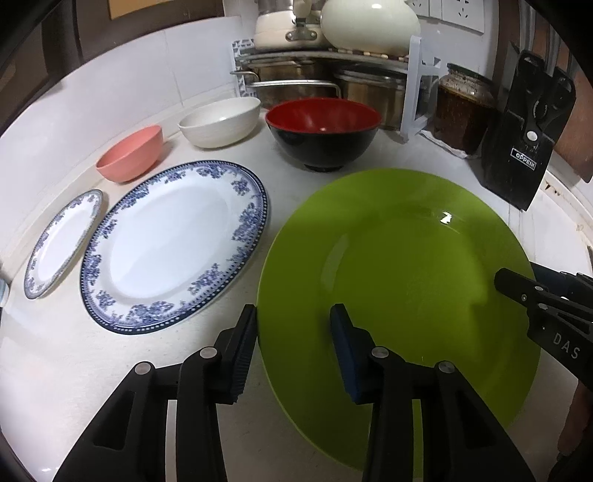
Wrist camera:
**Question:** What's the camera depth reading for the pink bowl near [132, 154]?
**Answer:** 23.8 cm

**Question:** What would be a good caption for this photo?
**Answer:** Black grippers at a large green plate on a kitchen counter with other plates and bowls.

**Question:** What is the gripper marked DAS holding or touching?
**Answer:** The large green plate

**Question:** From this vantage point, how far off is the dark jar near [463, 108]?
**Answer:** 21.5 cm

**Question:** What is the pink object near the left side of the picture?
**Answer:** It is a pink bowl.

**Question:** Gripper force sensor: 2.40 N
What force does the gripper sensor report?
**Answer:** The gripper force sensor reports 2.40 N.

